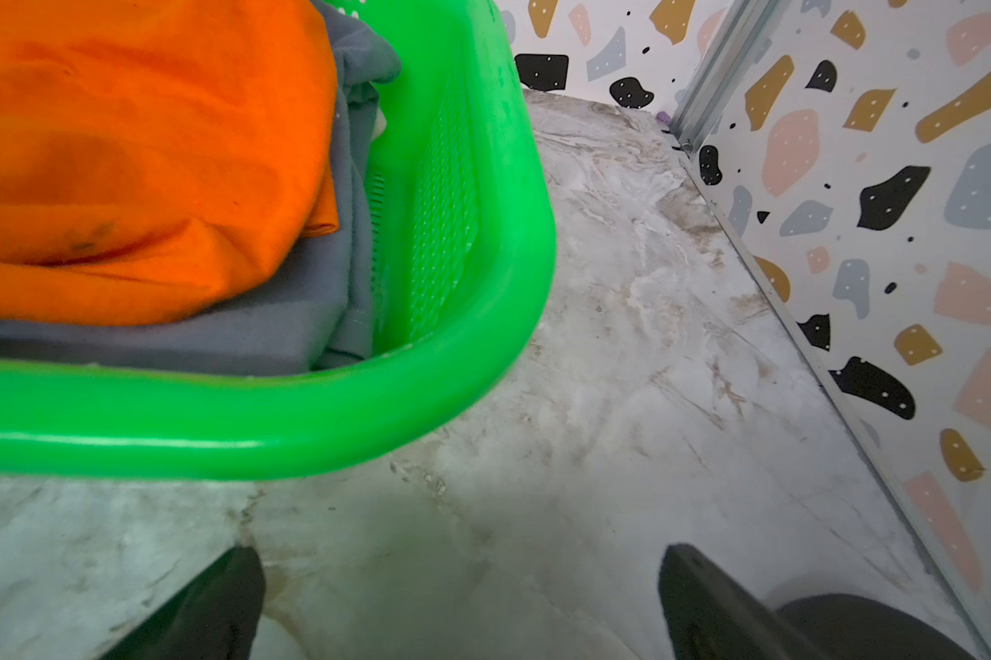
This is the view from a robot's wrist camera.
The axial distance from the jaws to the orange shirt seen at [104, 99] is 4.2 inches.
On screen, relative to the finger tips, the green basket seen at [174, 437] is higher.
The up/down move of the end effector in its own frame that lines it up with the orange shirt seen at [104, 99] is 3.5 inches up.
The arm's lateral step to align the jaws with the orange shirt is 5.2 inches left.
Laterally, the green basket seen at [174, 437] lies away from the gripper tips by 1.7 inches left.
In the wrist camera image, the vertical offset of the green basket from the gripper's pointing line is 1.8 inches up.
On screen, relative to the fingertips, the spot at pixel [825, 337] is higher.
